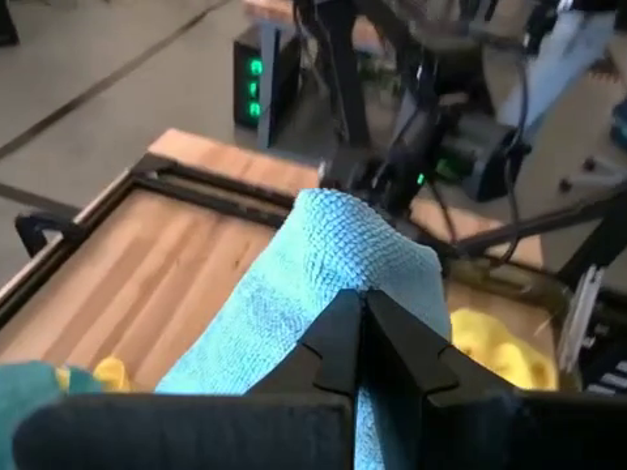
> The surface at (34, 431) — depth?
Approx. 4 centimeters
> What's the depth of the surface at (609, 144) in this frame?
Approx. 265 centimeters
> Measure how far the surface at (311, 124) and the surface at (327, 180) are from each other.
Approx. 189 centimeters
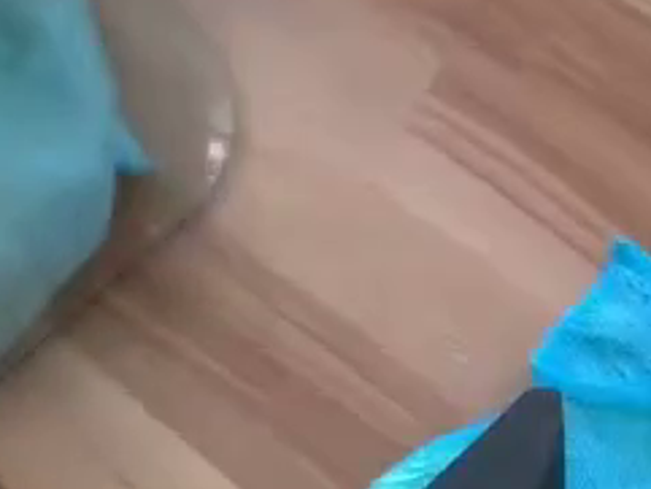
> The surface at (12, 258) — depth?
Approx. 25 centimeters
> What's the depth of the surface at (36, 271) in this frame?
Approx. 25 centimeters
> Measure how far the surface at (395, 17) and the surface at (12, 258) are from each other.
Approx. 12 centimeters
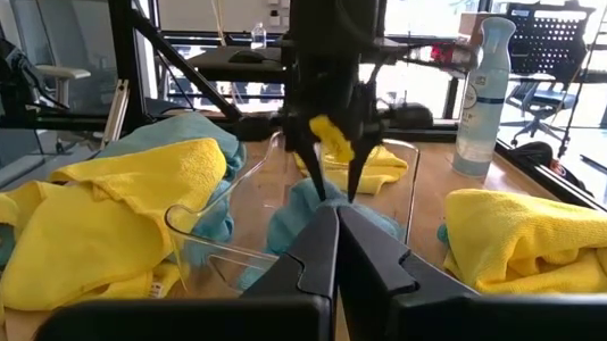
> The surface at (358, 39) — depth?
Approx. 25 centimeters
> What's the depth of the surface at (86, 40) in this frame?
Approx. 215 centimeters
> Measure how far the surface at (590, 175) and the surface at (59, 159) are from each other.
Approx. 452 centimeters
